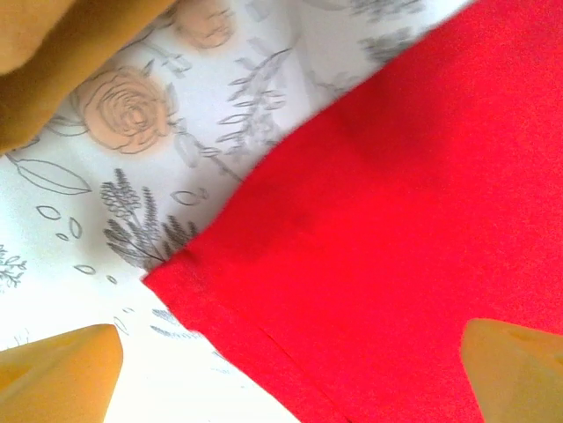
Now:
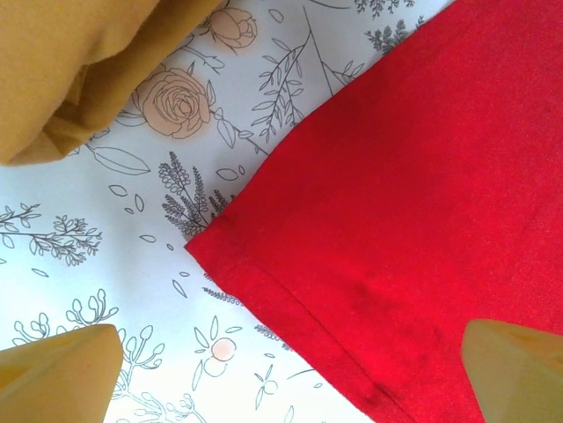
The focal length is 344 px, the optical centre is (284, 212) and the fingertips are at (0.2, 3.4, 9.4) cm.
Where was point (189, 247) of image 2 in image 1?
[148, 283]
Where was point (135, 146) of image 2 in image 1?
[72, 160]
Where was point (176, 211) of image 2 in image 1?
[121, 238]
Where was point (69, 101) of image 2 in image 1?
out of view
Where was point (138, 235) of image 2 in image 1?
[73, 266]
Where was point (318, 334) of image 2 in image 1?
[290, 371]
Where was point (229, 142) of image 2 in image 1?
[189, 160]
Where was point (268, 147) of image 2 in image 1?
[238, 168]
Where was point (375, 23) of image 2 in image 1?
[374, 29]
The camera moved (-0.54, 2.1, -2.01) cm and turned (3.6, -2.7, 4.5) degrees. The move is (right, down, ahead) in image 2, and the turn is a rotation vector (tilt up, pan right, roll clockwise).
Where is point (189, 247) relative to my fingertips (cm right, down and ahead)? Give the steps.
In image 1: (148, 283)
Lens distortion: small
With the camera's turn undone = (148, 283) rotated by (-3.6, 2.7, -4.5) degrees = (171, 314)
Shift in y = 314 - 247 = 67 px
Pixels from centre = 314 - 212 = 102 px
Depth = (focal length × move down - pixels from centre × move ahead) / shift = (344 × 2.1 - 102 × (-2.01)) / 67 = (722.4 - (-205.02)) / 67 = 927.42 / 67 = 13.8 cm
Right of the camera = (x - centre x) × depth / focal length = (189 - 284) × 13.8 / 344 = -3.8 cm
Down from the camera = (y - centre y) × depth / focal length = (247 - 212) × 13.8 / 344 = 1.4 cm
Offset = (right, down, depth) - fingertips = (-3.8, 1.4, 13.8) - (0.2, 3.4, 9.4) = (-4.0, -2.0, 4.4) cm
If I closed now, would that point be between the fingertips? no
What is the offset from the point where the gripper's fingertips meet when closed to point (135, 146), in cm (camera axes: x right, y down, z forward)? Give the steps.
In image 1: (72, 160)
Lens distortion: small
With the camera's turn undone = (72, 160) rotated by (-3.6, 2.7, -4.5) degrees = (92, 199)
Shift in y = 199 - 146 = 53 px
Pixels from centre = 199 - 212 = -13 px
Depth = (focal length × move down - pixels from centre × move ahead) / shift = (344 × 2.1 - (-13) × (-2.01)) / 53 = (722.4 - 26.13) / 53 = 696.27 / 53 = 13.1 cm
Right of the camera = (x - centre x) × depth / focal length = (135 - 284) × 13.1 / 344 = -5.7 cm
Down from the camera = (y - centre y) × depth / focal length = (146 - 212) × 13.1 / 344 = -2.5 cm
Offset = (right, down, depth) - fingertips = (-5.7, -2.5, 13.1) - (0.2, 3.4, 9.4) = (-5.9, -5.9, 3.7) cm
If I closed now, would that point be between the fingertips? no
